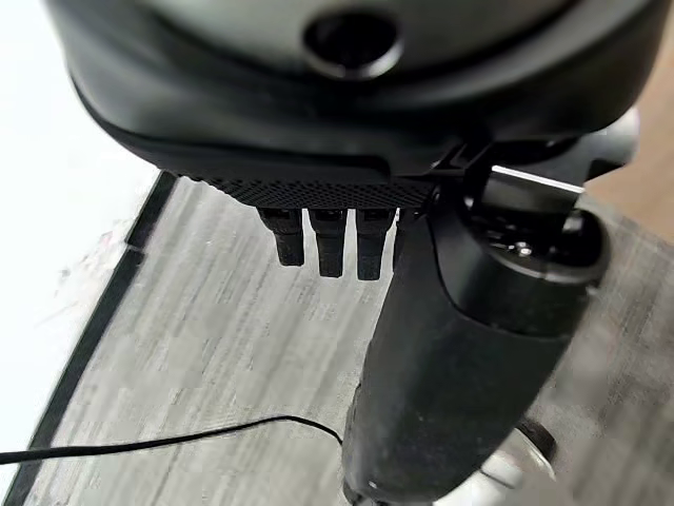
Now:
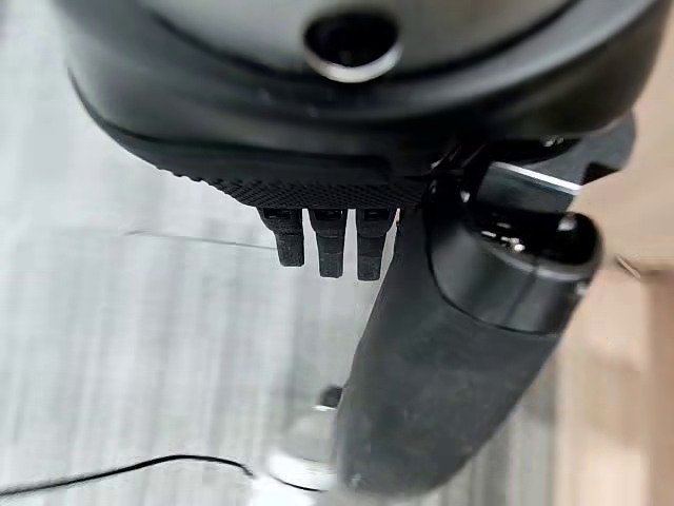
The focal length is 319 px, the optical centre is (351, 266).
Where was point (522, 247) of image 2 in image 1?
on the gripper
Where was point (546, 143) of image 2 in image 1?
on the gripper
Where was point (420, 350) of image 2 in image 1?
on the gripper
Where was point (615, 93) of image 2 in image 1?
on the gripper
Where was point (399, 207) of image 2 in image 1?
on the gripper
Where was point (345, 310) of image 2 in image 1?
hidden
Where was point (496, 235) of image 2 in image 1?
on the gripper
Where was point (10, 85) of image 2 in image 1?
hidden
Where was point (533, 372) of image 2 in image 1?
on the gripper
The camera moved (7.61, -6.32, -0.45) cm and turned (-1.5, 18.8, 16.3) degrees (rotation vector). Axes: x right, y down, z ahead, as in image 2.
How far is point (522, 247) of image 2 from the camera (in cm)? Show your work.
Match in image 1: it moves with the camera, so can't triangulate
Depth ≈ 6.1 cm
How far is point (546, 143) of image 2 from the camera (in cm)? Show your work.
Match in image 1: it moves with the camera, so can't triangulate
Depth ≈ 5.6 cm
